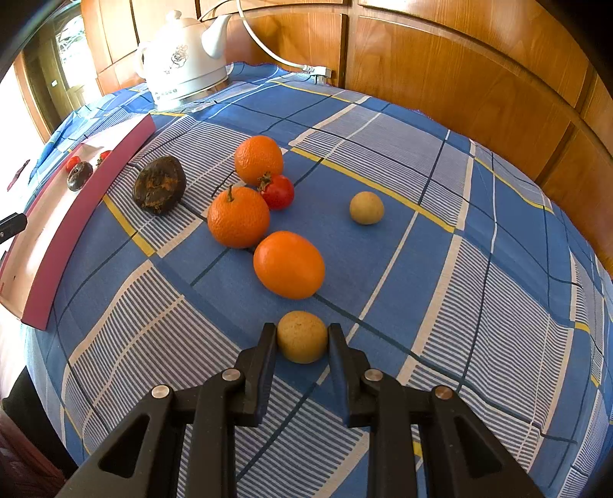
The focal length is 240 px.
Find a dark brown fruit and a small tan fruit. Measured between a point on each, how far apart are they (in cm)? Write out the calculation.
Dark brown fruit: at (159, 190), depth ≈ 15.1 cm
Small tan fruit: at (302, 337), depth ≈ 10.9 cm
Offset in the image plane ≈ 14.3 cm
Depth offset = 15.1 − 10.9 = 4.2 cm
Straight-line distance = √(offset in the image plane² + depth offset²) = √(14.3² + 4.2²) = 14.9 cm
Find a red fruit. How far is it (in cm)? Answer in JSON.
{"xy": [278, 192], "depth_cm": 15.3}
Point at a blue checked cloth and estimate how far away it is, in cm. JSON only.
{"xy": [479, 268], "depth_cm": 14.6}
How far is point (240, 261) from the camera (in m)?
0.147
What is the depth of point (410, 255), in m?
0.151
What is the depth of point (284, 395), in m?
0.108
